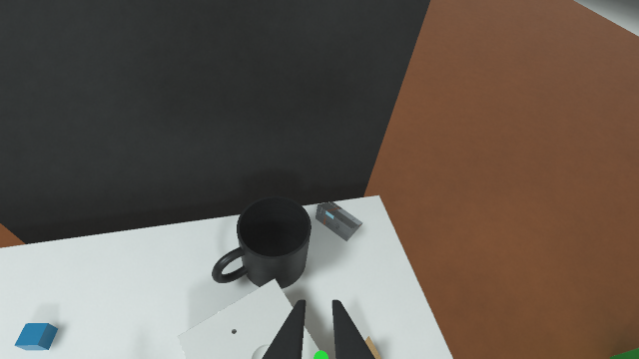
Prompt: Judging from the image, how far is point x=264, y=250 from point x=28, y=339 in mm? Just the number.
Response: 238

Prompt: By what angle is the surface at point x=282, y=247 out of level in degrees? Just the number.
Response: 0

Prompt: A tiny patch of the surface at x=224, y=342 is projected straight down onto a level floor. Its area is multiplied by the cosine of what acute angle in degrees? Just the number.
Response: 0

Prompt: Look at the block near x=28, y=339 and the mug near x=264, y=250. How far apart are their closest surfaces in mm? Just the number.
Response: 160

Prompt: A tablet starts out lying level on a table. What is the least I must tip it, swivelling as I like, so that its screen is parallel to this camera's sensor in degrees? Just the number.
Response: 41

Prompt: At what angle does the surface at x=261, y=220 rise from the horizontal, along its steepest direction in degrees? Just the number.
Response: 90

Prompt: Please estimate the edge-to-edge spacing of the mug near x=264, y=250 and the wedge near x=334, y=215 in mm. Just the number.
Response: 43

